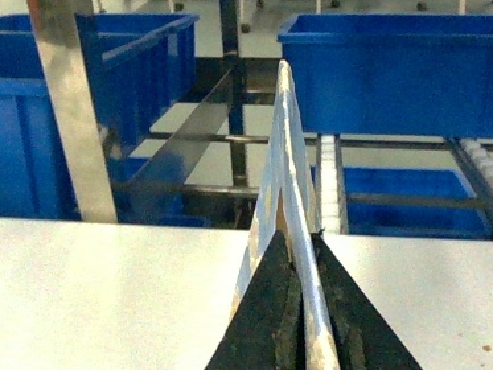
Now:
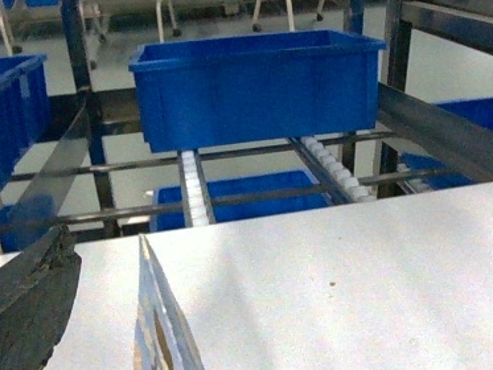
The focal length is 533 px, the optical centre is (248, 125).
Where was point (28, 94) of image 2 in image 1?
[175, 53]
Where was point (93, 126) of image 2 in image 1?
[235, 92]
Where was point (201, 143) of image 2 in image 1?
[344, 128]
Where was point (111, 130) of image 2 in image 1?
[253, 99]
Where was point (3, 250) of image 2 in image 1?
[118, 219]
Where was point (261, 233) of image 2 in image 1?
[400, 256]
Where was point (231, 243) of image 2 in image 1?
[365, 265]
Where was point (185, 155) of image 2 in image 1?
[325, 139]
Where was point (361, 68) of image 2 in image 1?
out of view
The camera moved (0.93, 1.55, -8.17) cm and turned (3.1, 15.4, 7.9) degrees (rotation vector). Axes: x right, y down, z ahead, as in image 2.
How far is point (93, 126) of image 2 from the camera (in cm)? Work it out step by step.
Same point in image 1: (235, 92)
Lens distortion: small
Without the rotation = (235, 92) rotated by (-3.1, -15.4, -7.9) degrees = (85, 133)
Parallax in x = 85 − 93 = -8 px, too small to triangulate
Depth by eye ≈ 121.8 cm
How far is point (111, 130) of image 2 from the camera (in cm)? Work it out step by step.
Same point in image 1: (253, 99)
Lens distortion: small
Without the rotation = (253, 99) rotated by (-3.1, -15.4, -7.9) degrees = (105, 137)
Parallax in y = 137 − 130 = 7 px, too small to triangulate
Depth by eye ≈ 125.4 cm
